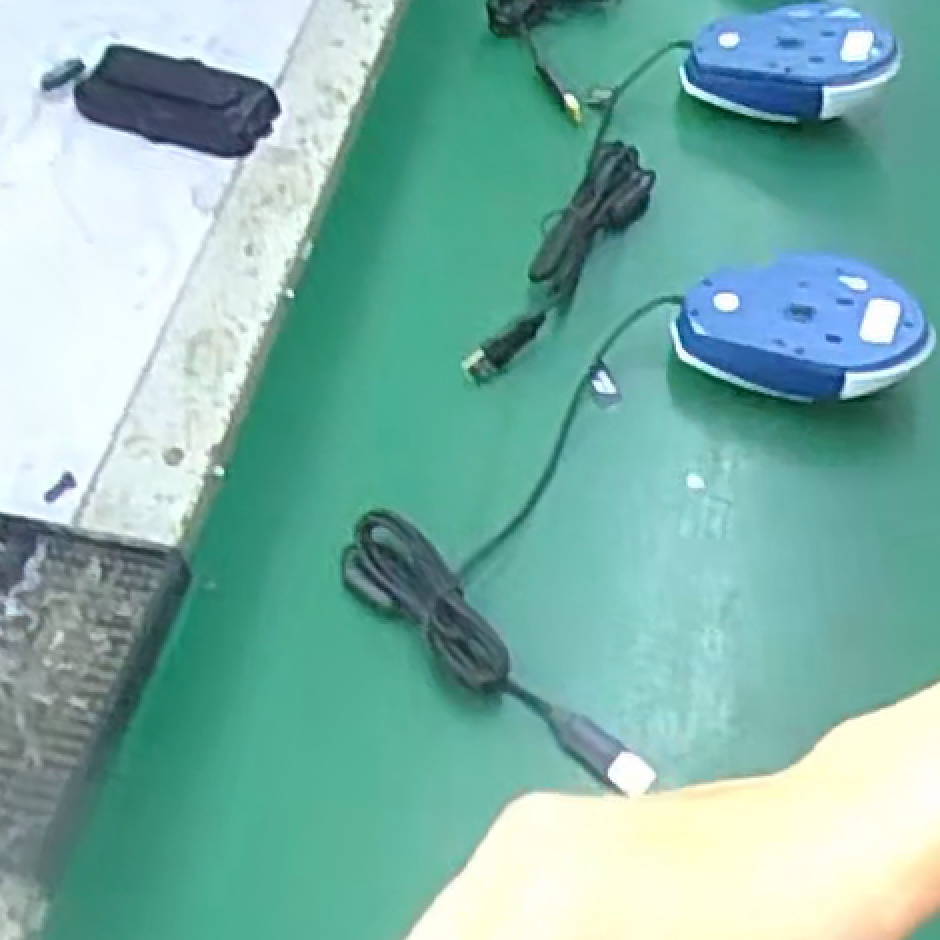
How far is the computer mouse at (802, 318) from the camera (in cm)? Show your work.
Opposite edges: (671, 328), (933, 328)
Actual size ≈ 12.7 cm
Apparent size = 933 − 671 = 262 px
Focal length ≈ 1360 px
Distance from the camera = focal length × actual size ÷ apparent size = 1360 × 12.7 ÷ 262 = 65.9 cm
